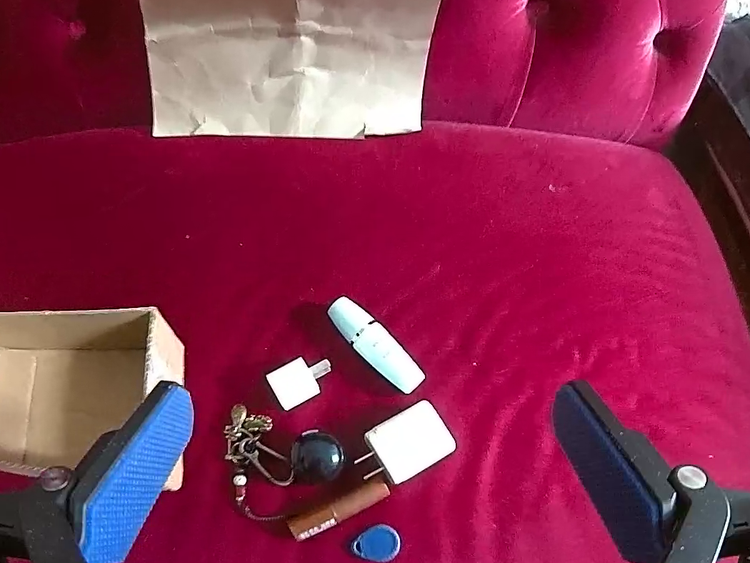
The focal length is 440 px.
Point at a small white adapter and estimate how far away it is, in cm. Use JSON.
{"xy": [295, 384], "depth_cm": 29.6}
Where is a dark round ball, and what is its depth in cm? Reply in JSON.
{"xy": [318, 459], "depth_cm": 26.2}
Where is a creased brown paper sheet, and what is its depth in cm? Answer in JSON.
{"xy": [291, 37], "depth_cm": 40.9}
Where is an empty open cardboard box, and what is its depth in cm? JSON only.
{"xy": [48, 394], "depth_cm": 27.8}
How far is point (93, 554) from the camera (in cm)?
5.6
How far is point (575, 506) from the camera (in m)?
0.280
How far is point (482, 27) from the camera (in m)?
0.418
